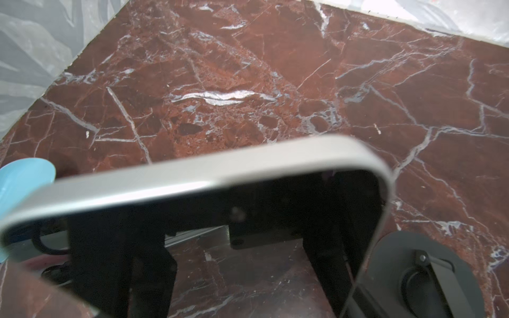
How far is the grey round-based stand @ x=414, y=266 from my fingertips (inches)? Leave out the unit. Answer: 5.7
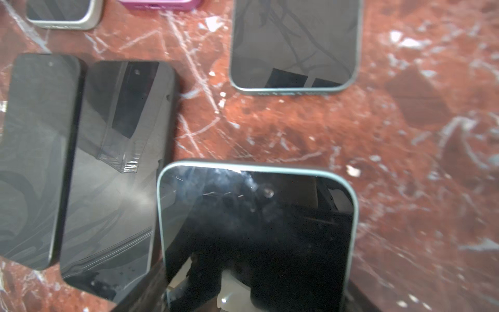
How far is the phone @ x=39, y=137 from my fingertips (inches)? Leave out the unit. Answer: 6.8
